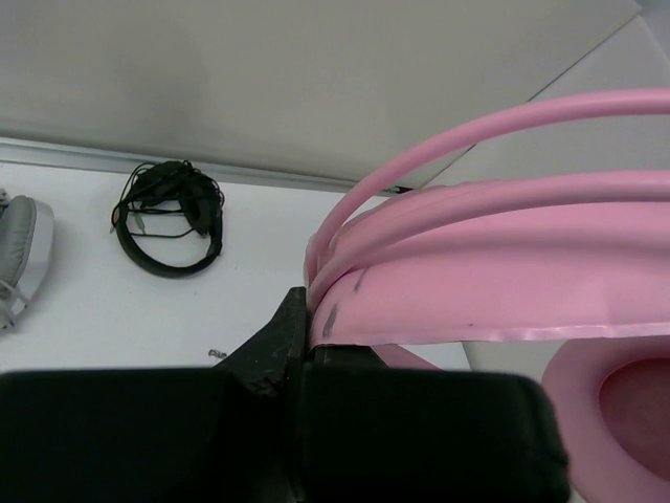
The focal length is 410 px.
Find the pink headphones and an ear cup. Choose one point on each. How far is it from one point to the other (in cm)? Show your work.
Pink headphones: at (489, 261), depth ≈ 9.1 cm
Ear cup: at (17, 220), depth ≈ 46.1 cm
Gap in the image plane ≈ 39.7 cm
Depth gap = 46.1 - 9.1 = 37.0 cm
Distance = √(gap in the image plane² + depth gap²) = √(39.7² + 37.0²) = 54.3 cm
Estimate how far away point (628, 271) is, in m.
0.081
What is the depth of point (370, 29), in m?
0.567
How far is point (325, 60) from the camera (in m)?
0.601
